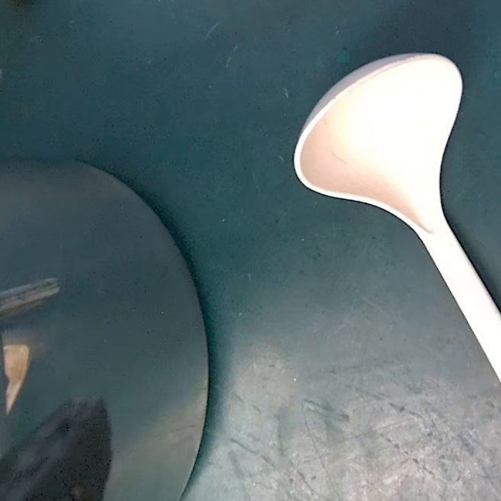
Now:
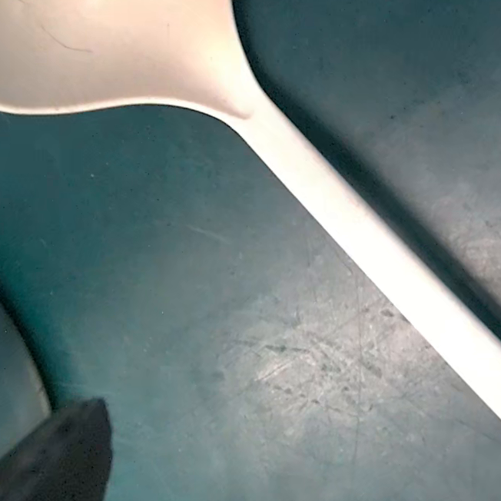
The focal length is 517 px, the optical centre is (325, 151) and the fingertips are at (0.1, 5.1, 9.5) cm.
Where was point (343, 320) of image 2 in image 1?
[454, 400]
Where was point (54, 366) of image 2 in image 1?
[220, 370]
